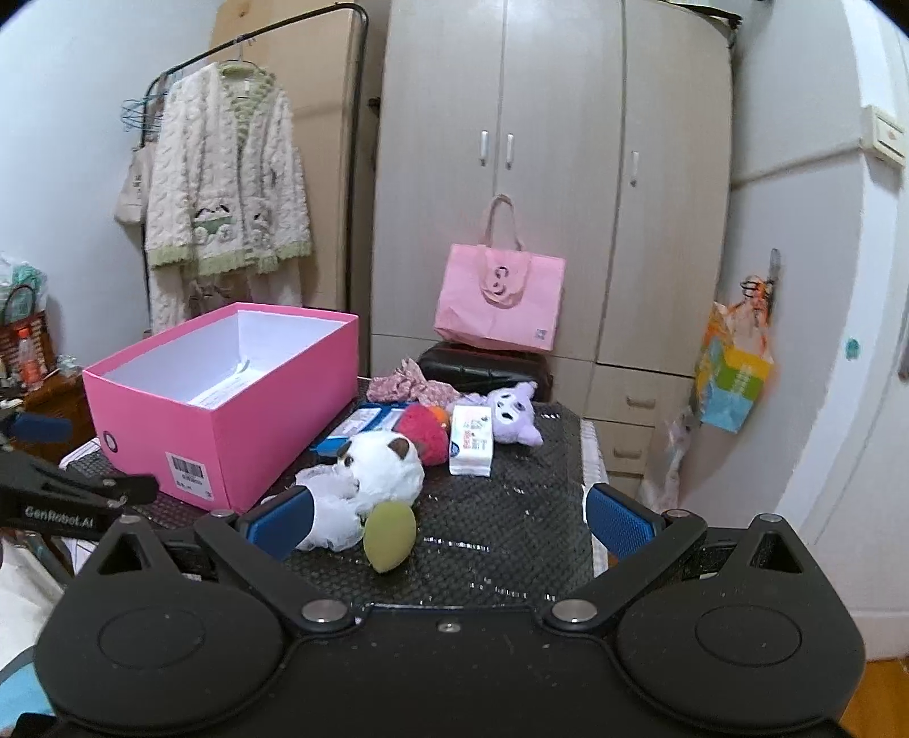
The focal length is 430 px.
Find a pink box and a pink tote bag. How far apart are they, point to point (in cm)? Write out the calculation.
Pink box: at (225, 408), depth ≈ 29.4 cm
Pink tote bag: at (500, 298), depth ≈ 108.8 cm
Offset in the image plane ≈ 40.4 cm
Depth offset = 108.8 - 29.4 = 79.4 cm
Straight-line distance = sqrt(offset in the image plane^2 + depth offset^2) = sqrt(40.4^2 + 79.4^2) = 89.1 cm
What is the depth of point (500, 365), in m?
1.098
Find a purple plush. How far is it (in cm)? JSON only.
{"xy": [512, 411], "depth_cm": 48.2}
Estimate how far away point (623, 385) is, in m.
1.241
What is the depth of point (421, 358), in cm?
112.7
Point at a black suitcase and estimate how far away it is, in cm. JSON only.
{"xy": [471, 370], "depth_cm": 108.0}
